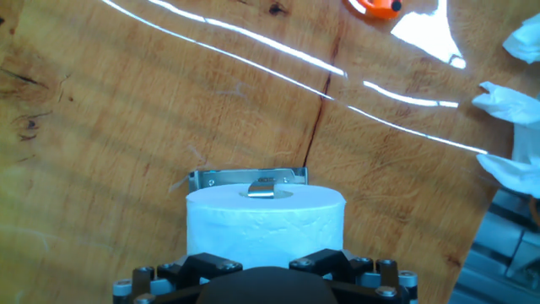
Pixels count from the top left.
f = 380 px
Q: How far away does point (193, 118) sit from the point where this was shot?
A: around 12.9 inches
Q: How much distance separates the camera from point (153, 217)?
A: around 13.0 inches
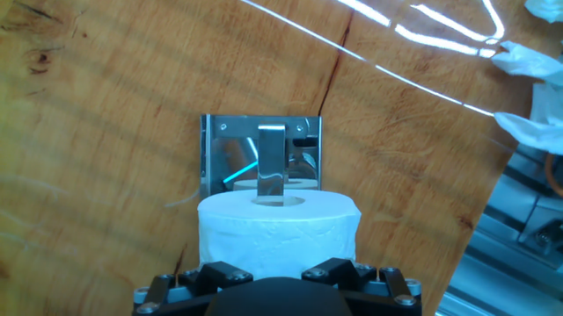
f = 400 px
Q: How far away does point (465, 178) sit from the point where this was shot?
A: around 13.8 inches
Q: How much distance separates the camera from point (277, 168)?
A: around 10.3 inches
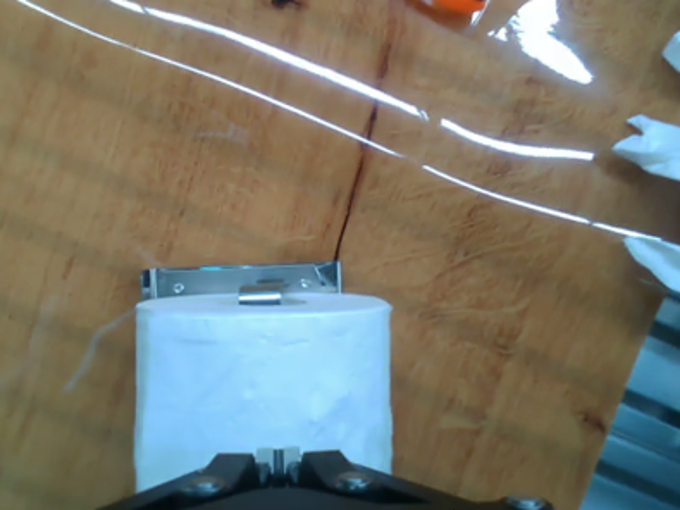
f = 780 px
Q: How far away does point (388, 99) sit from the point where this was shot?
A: around 16.2 inches
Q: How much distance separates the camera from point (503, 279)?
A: around 16.4 inches
